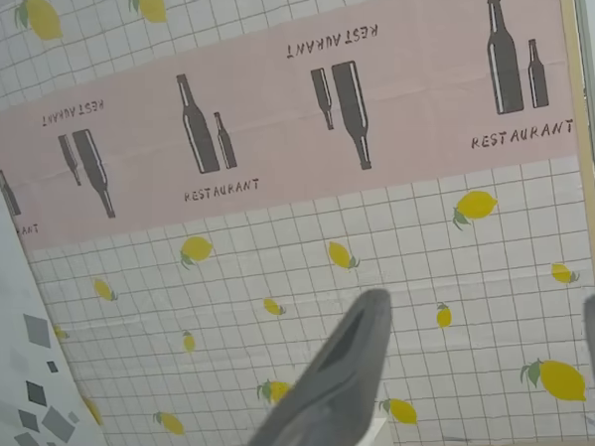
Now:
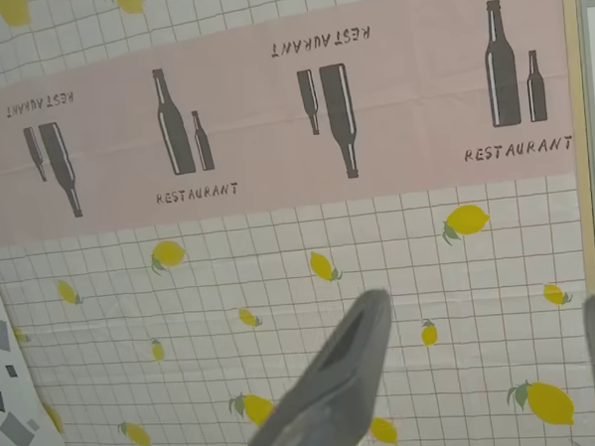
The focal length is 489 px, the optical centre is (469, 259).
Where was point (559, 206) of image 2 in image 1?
[564, 187]
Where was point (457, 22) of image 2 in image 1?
[459, 16]
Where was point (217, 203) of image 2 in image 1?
[240, 198]
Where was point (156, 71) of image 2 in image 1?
[180, 76]
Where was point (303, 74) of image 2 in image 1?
[316, 73]
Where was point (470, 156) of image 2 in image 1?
[476, 143]
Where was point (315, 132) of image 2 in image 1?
[330, 127]
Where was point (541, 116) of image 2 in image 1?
[543, 102]
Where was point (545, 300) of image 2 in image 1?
[554, 279]
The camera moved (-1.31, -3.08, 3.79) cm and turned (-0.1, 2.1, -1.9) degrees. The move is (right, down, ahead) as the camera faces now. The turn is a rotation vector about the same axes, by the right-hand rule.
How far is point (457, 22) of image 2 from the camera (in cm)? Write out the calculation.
Same point in image 1: (459, 16)
Lens distortion: small
Corrected for the turn = (459, 16) rotated by (0.1, -2.1, 1.9) degrees = (449, 14)
Shift in x = 449 - 457 = -8 px, too small to triangulate
Estimated depth ≈ 75.7 cm
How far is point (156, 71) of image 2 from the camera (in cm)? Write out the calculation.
Same point in image 1: (180, 76)
Lens distortion: too large to triangulate
Estimated depth ≈ 84.9 cm
